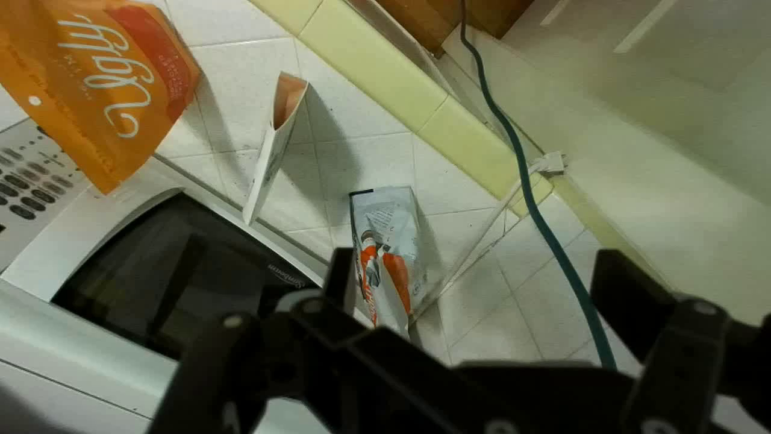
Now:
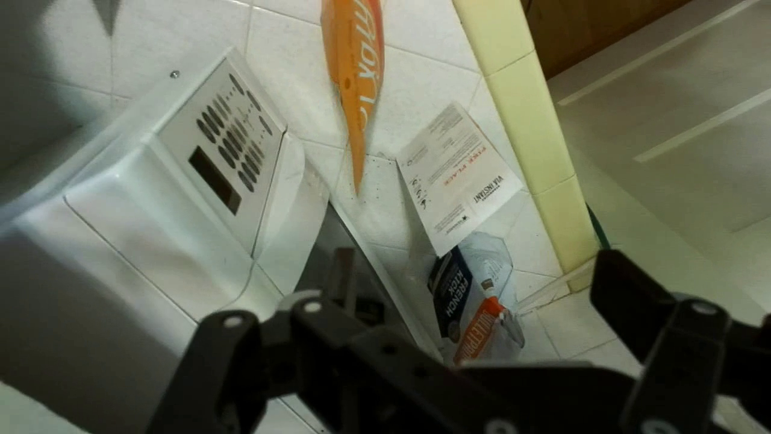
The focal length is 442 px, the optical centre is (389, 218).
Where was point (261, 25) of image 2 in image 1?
hidden
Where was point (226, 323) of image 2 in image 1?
on the gripper
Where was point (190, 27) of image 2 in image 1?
hidden
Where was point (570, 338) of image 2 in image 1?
[525, 266]
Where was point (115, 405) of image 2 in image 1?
out of view
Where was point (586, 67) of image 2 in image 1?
out of view
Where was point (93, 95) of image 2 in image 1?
hidden
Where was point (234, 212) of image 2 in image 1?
out of view
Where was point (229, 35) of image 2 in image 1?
hidden
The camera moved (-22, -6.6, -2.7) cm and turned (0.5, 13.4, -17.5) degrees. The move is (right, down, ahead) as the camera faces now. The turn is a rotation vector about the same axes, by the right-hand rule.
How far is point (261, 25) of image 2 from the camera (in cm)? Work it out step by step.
In image 1: hidden, so can't triangulate
Estimated depth ≈ 38.3 cm
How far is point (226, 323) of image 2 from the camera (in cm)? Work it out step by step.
In image 1: it moves with the camera, so can't triangulate
Estimated depth ≈ 10.5 cm
